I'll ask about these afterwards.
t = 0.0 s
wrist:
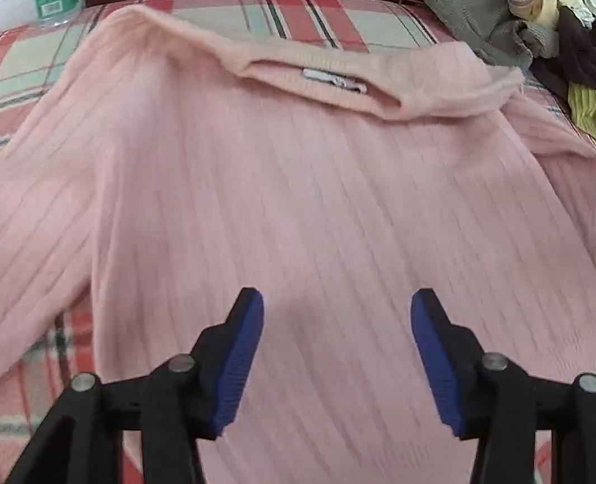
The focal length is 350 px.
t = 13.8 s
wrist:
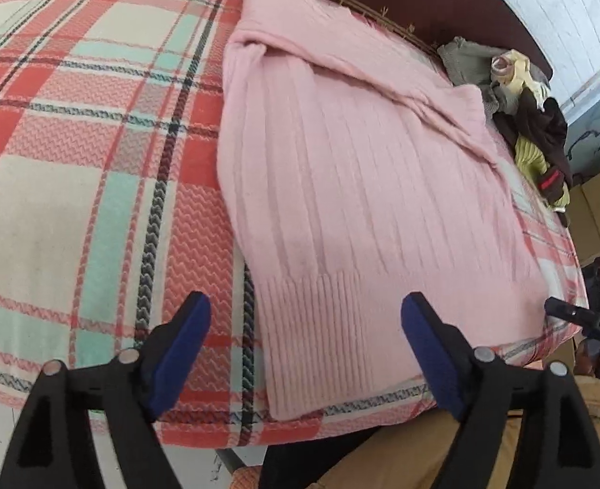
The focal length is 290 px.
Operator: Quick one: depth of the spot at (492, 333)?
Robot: Approx. 0.224 m
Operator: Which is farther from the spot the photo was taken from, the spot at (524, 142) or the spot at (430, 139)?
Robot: The spot at (524, 142)
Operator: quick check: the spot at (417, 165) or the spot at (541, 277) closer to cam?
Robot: The spot at (417, 165)
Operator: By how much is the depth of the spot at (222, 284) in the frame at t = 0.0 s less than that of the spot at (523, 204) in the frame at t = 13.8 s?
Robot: 0.219 m
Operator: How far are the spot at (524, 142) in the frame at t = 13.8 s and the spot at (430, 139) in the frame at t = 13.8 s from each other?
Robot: Approx. 0.403 m
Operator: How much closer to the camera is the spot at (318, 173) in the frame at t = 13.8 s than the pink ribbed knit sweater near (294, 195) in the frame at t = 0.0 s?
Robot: 0.031 m
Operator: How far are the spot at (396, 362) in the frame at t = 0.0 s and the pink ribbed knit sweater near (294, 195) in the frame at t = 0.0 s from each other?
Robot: Approx. 0.120 m
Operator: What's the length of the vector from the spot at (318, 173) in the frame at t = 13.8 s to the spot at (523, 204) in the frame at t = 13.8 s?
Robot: Approx. 0.444 m
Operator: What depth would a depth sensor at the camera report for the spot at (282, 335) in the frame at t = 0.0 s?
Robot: Approx. 0.185 m
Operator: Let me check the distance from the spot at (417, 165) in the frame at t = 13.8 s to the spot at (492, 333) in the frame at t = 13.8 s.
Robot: Approx. 0.176 m
